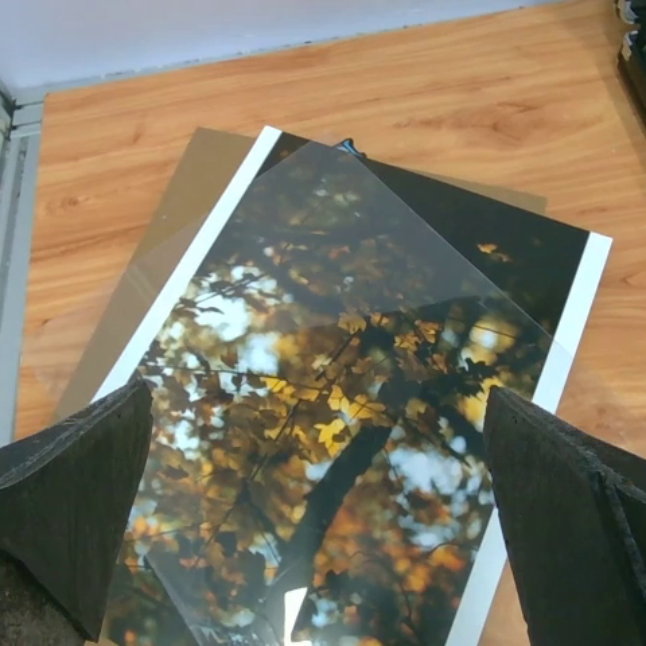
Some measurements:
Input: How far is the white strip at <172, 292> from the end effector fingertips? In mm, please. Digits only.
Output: 324
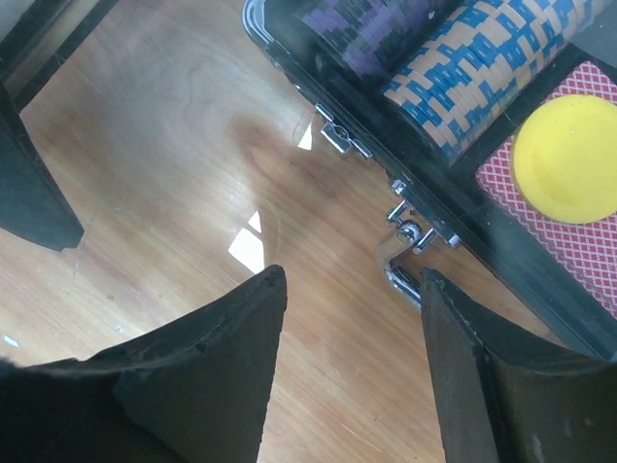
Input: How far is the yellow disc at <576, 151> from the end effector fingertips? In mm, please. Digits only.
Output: 97
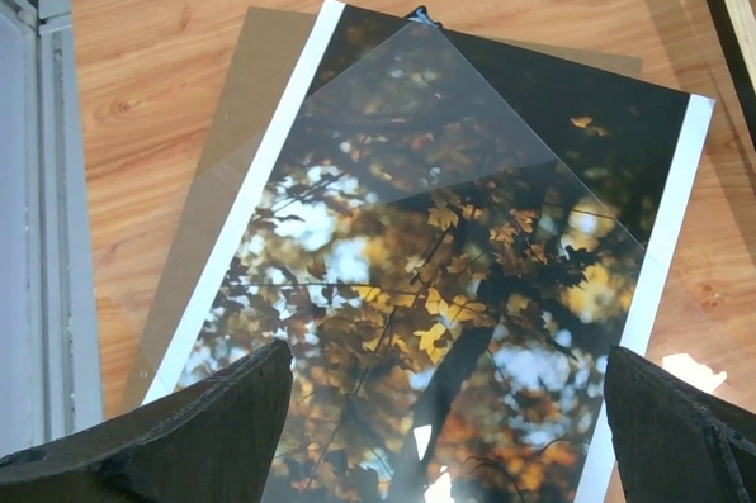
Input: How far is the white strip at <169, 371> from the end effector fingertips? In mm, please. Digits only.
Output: 286
